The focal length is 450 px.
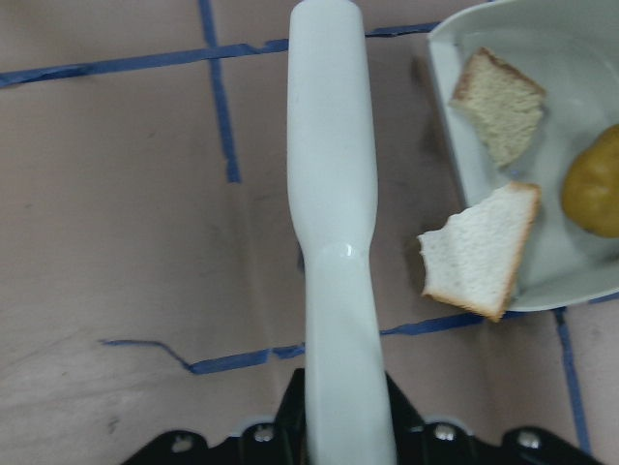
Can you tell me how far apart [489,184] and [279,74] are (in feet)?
0.618

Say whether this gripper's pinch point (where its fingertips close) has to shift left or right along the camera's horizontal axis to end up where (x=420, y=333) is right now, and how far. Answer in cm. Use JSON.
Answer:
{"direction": "right", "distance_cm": 7.2}

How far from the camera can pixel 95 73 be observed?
1.140 ft

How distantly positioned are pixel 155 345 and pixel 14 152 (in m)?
0.180

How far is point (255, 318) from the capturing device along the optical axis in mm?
343

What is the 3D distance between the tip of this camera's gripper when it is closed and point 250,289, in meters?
0.194

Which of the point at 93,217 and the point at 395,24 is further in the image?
the point at 395,24

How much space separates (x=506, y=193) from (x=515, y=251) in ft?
0.144

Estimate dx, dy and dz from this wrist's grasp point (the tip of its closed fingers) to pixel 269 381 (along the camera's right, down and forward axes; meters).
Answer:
(-0.045, 0.054, 0.180)

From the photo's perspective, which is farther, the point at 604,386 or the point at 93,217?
the point at 604,386

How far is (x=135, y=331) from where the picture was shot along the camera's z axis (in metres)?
0.335

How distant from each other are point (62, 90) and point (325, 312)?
32.0 cm

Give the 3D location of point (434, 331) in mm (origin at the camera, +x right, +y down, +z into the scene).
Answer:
(96, 76, 353)

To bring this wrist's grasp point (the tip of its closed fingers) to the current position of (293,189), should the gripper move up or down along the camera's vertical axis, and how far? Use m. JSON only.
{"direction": "up", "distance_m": 0.072}

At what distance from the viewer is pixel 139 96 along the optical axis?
348 millimetres

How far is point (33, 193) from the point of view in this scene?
336 mm

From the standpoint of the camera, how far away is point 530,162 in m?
0.362

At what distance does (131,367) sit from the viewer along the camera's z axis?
0.332 m

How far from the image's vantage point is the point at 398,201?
355 millimetres

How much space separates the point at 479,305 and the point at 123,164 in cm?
28.8

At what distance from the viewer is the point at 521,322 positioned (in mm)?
359

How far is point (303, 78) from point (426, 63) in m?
0.253

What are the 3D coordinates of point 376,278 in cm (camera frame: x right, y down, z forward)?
(5.1, 3.4, 35.1)

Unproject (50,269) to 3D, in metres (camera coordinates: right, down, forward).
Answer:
(-0.194, 0.026, 0.333)
